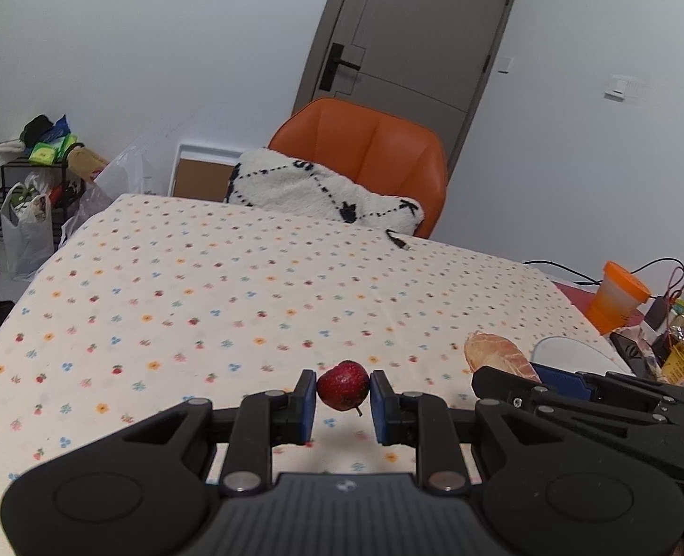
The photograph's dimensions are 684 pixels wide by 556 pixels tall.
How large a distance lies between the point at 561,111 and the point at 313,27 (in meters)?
1.106

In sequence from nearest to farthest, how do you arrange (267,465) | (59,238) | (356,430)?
(267,465)
(356,430)
(59,238)

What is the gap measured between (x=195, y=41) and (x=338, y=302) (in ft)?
5.031

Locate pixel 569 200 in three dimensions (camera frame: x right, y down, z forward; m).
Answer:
(0.807, -0.286, 1.039)

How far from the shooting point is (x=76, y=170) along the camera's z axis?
118.2 cm

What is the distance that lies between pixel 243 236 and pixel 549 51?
1549 mm

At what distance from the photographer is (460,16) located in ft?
4.304

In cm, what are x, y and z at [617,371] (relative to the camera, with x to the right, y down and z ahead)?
(31.7, 10.2, 29.9)

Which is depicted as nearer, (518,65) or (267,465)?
(267,465)

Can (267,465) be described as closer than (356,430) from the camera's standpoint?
Yes

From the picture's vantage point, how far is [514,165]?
52.14 inches

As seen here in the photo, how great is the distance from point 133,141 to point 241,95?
0.564 metres

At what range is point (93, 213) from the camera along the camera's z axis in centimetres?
128.5

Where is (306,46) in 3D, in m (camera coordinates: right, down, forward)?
(-0.160, -1.047, 1.325)

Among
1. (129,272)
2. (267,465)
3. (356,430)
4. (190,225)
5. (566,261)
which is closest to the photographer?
(267,465)

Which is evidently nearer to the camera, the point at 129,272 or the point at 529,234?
the point at 129,272

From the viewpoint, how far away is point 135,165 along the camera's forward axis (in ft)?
4.040

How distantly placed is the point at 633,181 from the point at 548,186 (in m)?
0.387

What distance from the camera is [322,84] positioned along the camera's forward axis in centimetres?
143.1

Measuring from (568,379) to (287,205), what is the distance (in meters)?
0.711

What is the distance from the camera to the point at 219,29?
1.195 metres

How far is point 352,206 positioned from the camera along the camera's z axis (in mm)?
833

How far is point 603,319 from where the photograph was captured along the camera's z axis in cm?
46.3
